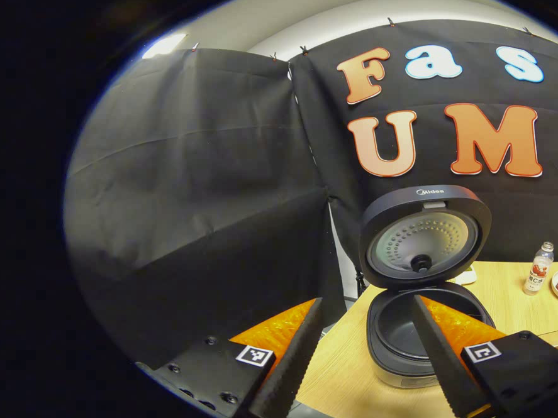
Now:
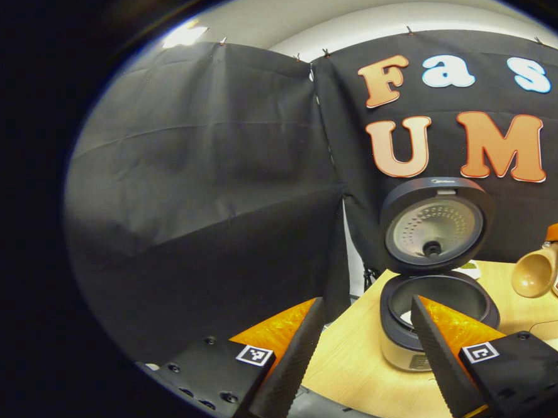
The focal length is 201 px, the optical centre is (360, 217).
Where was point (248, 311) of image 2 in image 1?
[241, 324]
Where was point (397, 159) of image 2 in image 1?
[382, 158]
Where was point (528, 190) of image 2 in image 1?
[524, 185]
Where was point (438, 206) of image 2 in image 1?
[426, 219]
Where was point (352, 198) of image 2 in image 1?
[338, 200]
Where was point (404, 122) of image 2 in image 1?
[388, 118]
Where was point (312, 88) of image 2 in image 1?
[291, 87]
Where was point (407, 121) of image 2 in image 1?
[391, 116]
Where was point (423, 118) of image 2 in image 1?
[407, 113]
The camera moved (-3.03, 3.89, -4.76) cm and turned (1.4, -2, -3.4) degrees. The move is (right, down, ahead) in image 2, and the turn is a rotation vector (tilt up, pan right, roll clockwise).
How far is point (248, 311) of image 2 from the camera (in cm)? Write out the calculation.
Same point in image 1: (241, 324)
Lens distortion: too large to triangulate
Depth by eye ≈ 63.8 cm
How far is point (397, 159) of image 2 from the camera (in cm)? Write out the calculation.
Same point in image 1: (382, 158)
Lens distortion: too large to triangulate
Depth by eye ≈ 89.4 cm
